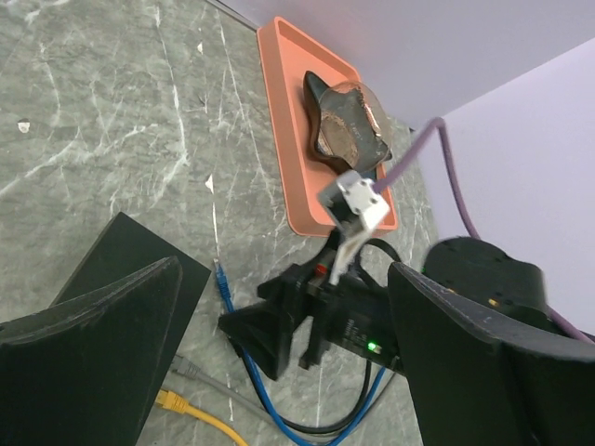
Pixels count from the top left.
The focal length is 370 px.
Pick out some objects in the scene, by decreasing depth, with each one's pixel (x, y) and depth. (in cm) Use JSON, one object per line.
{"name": "orange plastic tray", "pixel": [286, 52], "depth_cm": 58.7}
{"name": "yellow ethernet cable", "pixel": [167, 400], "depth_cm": 29.4}

